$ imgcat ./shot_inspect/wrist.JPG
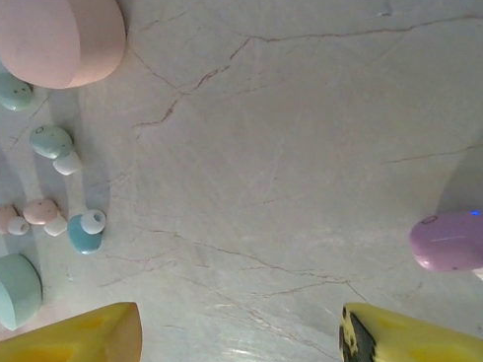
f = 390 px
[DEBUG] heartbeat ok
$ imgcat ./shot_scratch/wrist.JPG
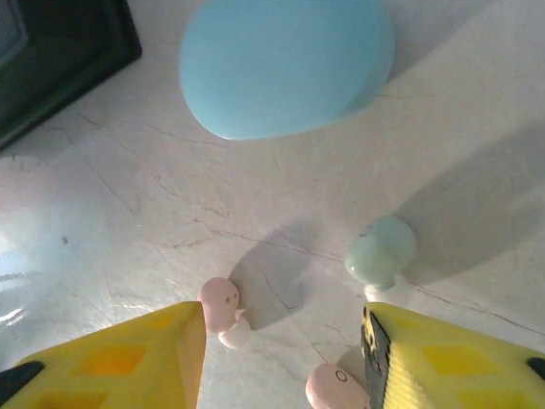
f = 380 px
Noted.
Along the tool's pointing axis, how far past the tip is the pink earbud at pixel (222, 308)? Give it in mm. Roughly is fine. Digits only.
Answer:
35
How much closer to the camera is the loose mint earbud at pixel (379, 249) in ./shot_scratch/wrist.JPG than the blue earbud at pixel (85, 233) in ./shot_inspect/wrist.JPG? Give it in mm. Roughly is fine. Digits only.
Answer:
84
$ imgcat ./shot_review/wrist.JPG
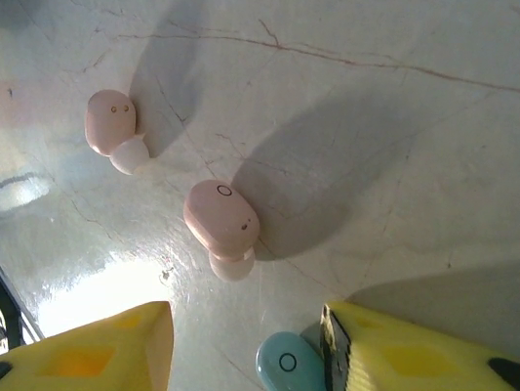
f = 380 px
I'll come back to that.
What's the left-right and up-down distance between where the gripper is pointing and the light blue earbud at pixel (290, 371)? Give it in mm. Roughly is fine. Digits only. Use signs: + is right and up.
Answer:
[11, -13]
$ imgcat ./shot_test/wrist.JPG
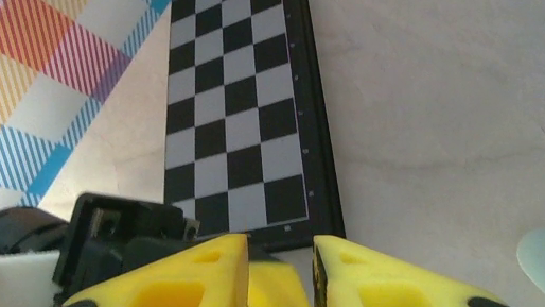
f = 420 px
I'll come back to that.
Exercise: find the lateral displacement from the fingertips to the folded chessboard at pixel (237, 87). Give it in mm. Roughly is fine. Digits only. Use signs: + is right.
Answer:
-43
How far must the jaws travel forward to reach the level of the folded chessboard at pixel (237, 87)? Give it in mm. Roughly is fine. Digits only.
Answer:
344
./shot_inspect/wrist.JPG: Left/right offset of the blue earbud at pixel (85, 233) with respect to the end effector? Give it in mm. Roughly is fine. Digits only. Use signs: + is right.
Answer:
-78
